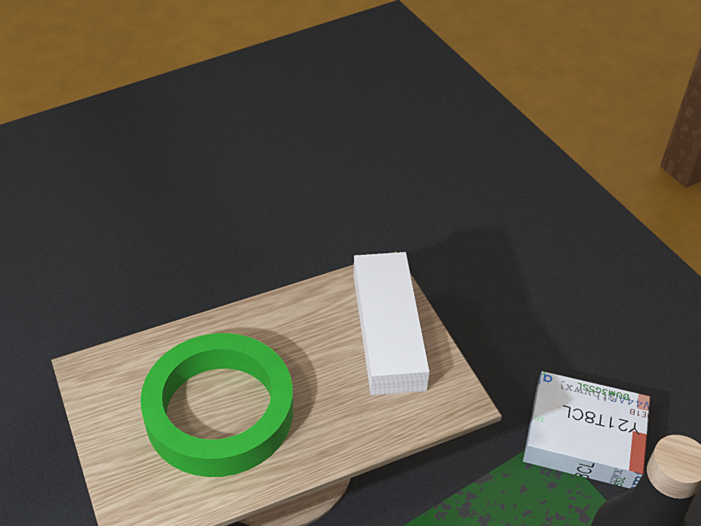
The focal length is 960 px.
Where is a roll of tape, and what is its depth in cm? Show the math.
Location: (231, 448)
Edge pixels: (141, 405), (293, 405)
Size in the image = 293 - 141 = 152 px
Real size ~ 10.5 cm
Depth = focal length * real size / size in the image = 960 * 10.5 / 152 = 66.3 cm
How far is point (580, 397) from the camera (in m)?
0.80
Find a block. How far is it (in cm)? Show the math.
Location: (390, 324)
Edge pixels: (361, 327), (418, 319)
Size in the image = sqrt((418 - 361)**2 + (327 - 319)**2) = 58 px
Real size ~ 4.3 cm
Depth = focal length * real size / size in the image = 960 * 4.3 / 58 = 71.2 cm
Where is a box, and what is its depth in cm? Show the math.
Location: (588, 430)
Edge pixels: (532, 417), (645, 443)
Size in the image = sqrt((645 - 532)**2 + (443 - 417)**2) = 116 px
Real size ~ 9.2 cm
Depth = focal length * real size / size in the image = 960 * 9.2 / 116 = 76.1 cm
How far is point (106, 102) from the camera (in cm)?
109.1
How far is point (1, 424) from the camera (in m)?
0.80
